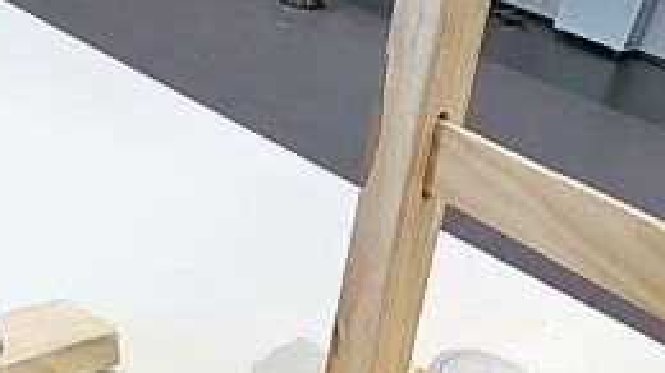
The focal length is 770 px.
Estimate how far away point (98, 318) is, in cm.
32.4
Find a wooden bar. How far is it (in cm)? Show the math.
Location: (602, 238)
Edges: (564, 268), (601, 192)
Apparent size = √((601 - 564)² + (268 - 192)²) = 85 px
Actual size ≈ 2.6 cm
Depth = focal length · actual size / apparent size = 770 · 2.6 / 85 = 23.6 cm
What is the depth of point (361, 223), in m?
0.280
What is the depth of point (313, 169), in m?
0.570
